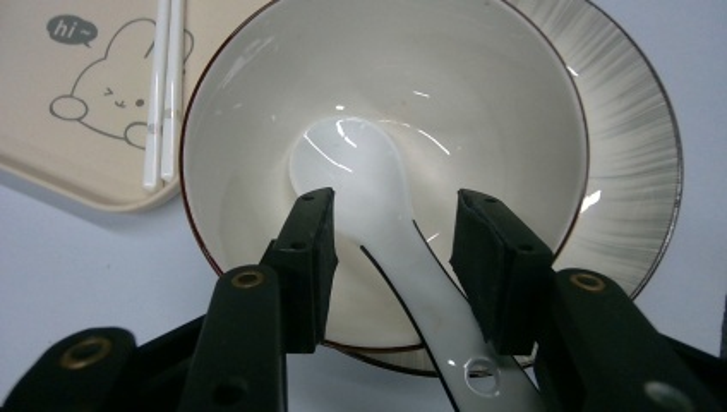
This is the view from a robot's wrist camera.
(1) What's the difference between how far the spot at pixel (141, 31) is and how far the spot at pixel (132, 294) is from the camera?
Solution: Around 3.6 centimeters deeper.
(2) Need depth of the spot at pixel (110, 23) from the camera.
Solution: That's 21.1 centimeters.
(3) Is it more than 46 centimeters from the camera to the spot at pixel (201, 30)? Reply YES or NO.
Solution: NO.
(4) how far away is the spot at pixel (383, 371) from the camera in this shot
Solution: Estimated at 15.8 centimeters.
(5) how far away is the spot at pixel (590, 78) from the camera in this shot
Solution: Looks like 16.4 centimeters.
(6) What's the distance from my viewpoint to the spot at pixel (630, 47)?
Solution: 15.3 centimeters, roughly.
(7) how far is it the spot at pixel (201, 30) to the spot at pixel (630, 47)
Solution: Straight line: 20.9 centimeters.
